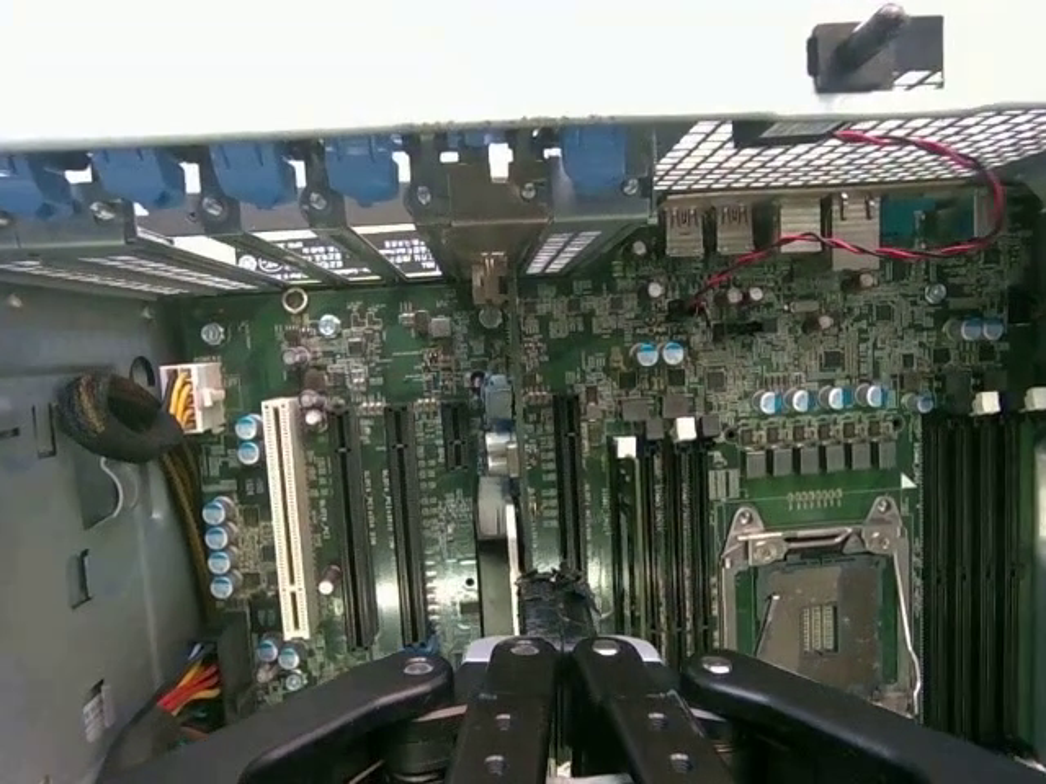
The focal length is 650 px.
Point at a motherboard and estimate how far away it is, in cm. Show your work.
Location: (731, 464)
Opposite edges: (204, 481), (1014, 463)
Span in the image = √((1014 - 204)² + (481 - 463)²) = 810 px
True span ≈ 31.0 cm
Distance from the camera = focal length × true span / span in the image = 650 × 31.0 / 810 = 24.9 cm
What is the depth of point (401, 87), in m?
0.086
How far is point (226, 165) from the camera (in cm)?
11.0
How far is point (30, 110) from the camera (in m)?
0.083
